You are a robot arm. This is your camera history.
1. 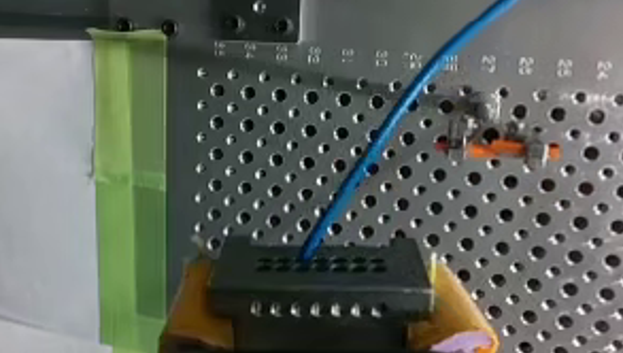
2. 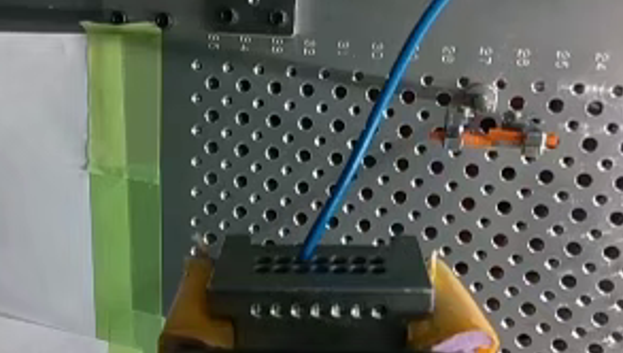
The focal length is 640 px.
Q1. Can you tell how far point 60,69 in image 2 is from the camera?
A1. Around 41.6 cm.

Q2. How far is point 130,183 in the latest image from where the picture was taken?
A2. Around 42.0 cm.

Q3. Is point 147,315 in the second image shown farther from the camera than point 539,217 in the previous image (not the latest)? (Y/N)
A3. Y.

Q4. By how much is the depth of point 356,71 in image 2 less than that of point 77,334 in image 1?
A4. 8.3 cm.

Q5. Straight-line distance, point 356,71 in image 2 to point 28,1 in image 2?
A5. Around 22.1 cm.

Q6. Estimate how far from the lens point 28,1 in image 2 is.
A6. Around 42.0 cm.

